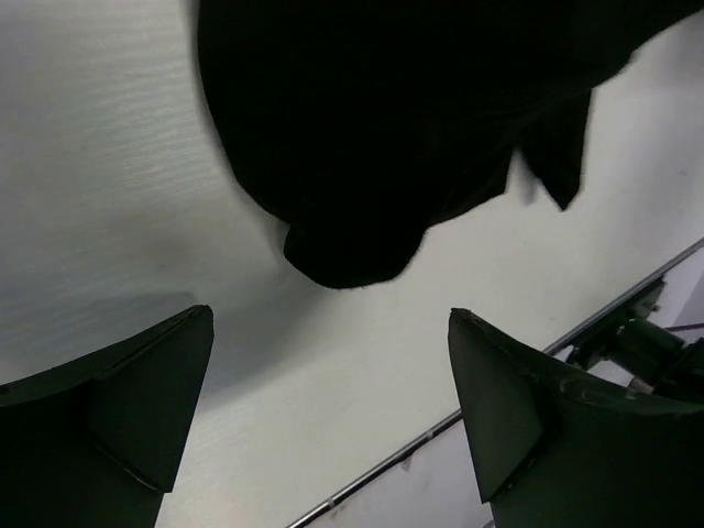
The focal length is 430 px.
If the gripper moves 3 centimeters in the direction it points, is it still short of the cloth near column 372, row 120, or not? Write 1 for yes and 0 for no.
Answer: 1
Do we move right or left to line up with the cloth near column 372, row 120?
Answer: Right
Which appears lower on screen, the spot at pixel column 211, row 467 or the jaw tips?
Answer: The spot at pixel column 211, row 467
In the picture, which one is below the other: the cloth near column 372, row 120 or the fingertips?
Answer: The fingertips
